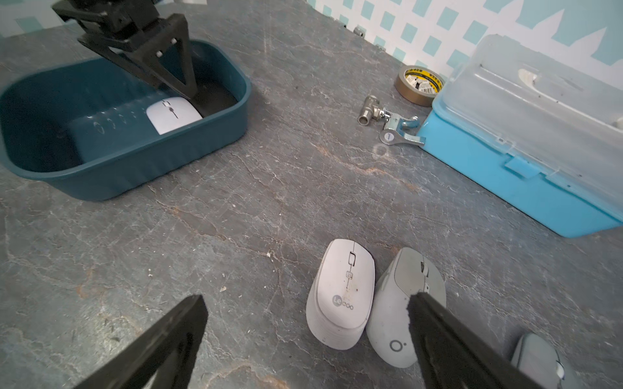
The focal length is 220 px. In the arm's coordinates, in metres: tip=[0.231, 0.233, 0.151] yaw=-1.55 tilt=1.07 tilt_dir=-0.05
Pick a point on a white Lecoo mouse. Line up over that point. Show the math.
White Lecoo mouse: pixel (343, 290)
Where the gripper would land: (288, 332)
Error right in the image ≈ 0.049 m
Error up in the image ≈ 0.032 m
Image right, in the arm's axes = (cos(yaw), sin(yaw)) = (cos(-1.55), sin(-1.55)) = (0.021, -1.000)
Image up, in the arm's axes = (-sin(yaw), cos(yaw)) = (1.000, 0.021)
Move = error right × image right + error up × image up = 0.049 × (0.021, -1.000) + 0.032 × (1.000, 0.021) = (0.033, -0.048) m
New position = tip + move = (0.231, 0.233) + (0.033, -0.048) = (0.264, 0.185) m
Distance to move = √(0.033² + (-0.048)²) = 0.058 m
Lined up to begin with (within 0.02 m)? 0.058 ≥ 0.02, so no
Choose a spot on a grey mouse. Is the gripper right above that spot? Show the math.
Grey mouse: pixel (391, 313)
Where the gripper would land: (288, 332)
Error right in the image ≈ 0.091 m
Error up in the image ≈ 0.014 m
Image right, in the arm's axes = (cos(yaw), sin(yaw)) = (cos(-1.55), sin(-1.55)) = (0.021, -1.000)
Image up, in the arm's axes = (-sin(yaw), cos(yaw)) = (1.000, 0.021)
Move = error right × image right + error up × image up = 0.091 × (0.021, -1.000) + 0.014 × (1.000, 0.021) = (0.016, -0.091) m
New position = tip + move = (0.231, 0.233) + (0.016, -0.091) = (0.247, 0.142) m
Distance to move = √(0.016² + (-0.091)²) = 0.092 m
Lined up (within 0.02 m)? 0.092 ≥ 0.02, so no
